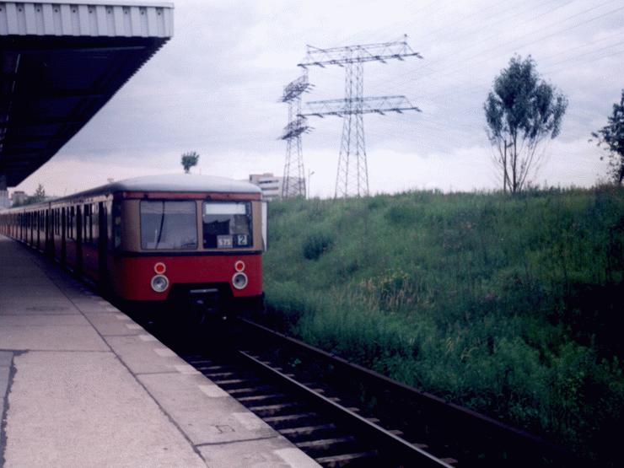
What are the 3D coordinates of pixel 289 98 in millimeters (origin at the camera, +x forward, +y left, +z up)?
(37339, 1331, 8084)

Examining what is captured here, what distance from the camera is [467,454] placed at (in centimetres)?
599

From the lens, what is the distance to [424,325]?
32.6ft

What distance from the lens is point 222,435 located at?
16.5 ft

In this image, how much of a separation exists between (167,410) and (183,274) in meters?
4.60

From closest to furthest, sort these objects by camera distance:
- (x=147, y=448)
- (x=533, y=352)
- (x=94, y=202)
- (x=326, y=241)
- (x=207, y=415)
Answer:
(x=147, y=448), (x=207, y=415), (x=533, y=352), (x=94, y=202), (x=326, y=241)

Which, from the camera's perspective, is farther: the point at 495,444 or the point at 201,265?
the point at 201,265

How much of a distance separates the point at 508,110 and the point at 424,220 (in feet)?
35.9

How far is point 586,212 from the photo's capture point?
12522 millimetres

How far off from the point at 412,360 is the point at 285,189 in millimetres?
30881

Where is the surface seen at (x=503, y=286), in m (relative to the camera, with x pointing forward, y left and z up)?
(10.94, -3.34, -0.91)

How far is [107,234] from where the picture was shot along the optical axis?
1094 centimetres

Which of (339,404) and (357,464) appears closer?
(357,464)

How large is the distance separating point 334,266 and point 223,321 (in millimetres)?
5047

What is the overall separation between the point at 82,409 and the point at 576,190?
12.6 metres

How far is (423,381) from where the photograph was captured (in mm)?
7576

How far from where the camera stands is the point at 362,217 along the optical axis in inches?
755

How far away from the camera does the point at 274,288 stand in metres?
13.8

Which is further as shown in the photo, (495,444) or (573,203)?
(573,203)

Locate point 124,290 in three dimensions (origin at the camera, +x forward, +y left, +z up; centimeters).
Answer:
(1000, 300, -90)

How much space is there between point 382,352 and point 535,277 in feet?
11.7

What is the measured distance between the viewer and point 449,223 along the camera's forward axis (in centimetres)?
1572

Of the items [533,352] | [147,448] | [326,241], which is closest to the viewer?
[147,448]
